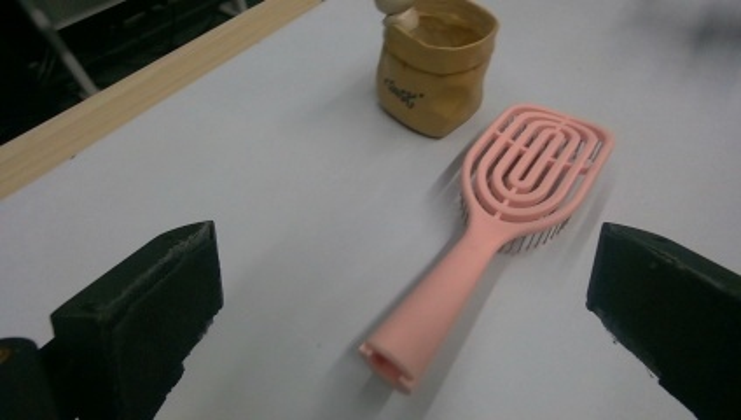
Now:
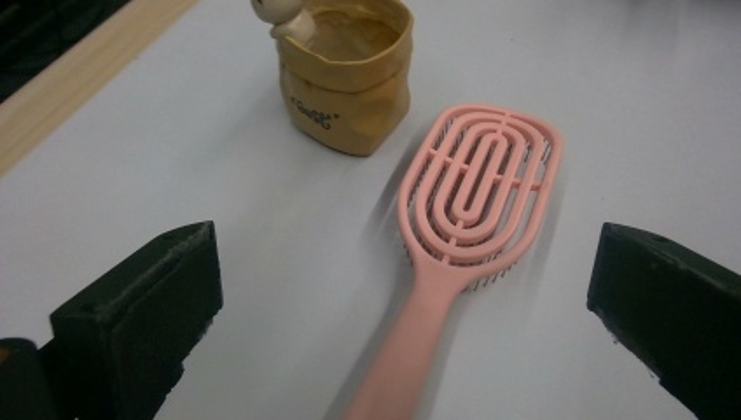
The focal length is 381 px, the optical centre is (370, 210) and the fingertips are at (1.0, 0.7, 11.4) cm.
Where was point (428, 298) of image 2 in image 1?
[477, 241]
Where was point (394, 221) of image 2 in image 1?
[455, 186]
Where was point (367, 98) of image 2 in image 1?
[450, 83]
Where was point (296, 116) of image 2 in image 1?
[384, 97]
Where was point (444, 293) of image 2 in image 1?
[492, 240]
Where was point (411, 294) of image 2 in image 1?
[462, 238]
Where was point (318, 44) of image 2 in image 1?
[419, 35]
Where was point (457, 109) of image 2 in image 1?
[522, 107]
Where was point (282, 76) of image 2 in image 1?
[381, 61]
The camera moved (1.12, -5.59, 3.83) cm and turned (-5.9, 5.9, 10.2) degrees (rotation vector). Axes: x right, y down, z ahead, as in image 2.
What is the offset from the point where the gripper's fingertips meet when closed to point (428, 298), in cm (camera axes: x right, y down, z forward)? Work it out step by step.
Same point in image 1: (477, 241)
Lens distortion: small
With the camera's turn undone = (477, 241) rotated by (5.9, -5.9, -10.2) degrees = (436, 186)
Shift in y = 186 - 298 = -112 px
Pixels from centre = 186 - 210 = -24 px
Depth = (focal length × move down - pixels from centre × move ahead) / shift = (381 × (-5.59) - (-24) × 3.83) / (-112) = (-2129.79 - (-91.92)) / (-112) = -2037.87 / (-112) = 18.2 cm
Right of the camera = (x - centre x) × depth / focal length = (428 - 370) × 18.2 / 381 = 2.8 cm
Down from the camera = (y - centre y) × depth / focal length = (298 - 210) × 18.2 / 381 = 4.2 cm
Offset = (right, down, depth) - fingertips = (2.8, 4.2, 18.2) - (1.0, 0.7, 11.4) = (1.8, 3.5, 6.8) cm
Between the fingers? no
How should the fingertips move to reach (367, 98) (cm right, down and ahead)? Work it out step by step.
Same point in image 1: (450, 83)
Lens distortion: small
With the camera's turn undone = (450, 83) rotated by (5.9, -5.9, -10.2) degrees = (385, 31)
Shift in y = 31 - 98 = -67 px
Pixels from centre = 31 - 210 = -179 px
Depth = (focal length × move down - pixels from centre × move ahead) / shift = (381 × (-5.59) - (-179) × 3.83) / (-67) = (-2129.79 - (-685.57)) / (-67) = -1444.22 / (-67) = 21.6 cm
Right of the camera = (x - centre x) × depth / focal length = (367 - 370) × 21.6 / 381 = -0.2 cm
Down from the camera = (y - centre y) × depth / focal length = (98 - 210) × 21.6 / 381 = -6.3 cm
Offset = (right, down, depth) - fingertips = (-0.2, -6.3, 21.6) - (1.0, 0.7, 11.4) = (-1.2, -7.0, 10.2) cm
Between the fingers? no
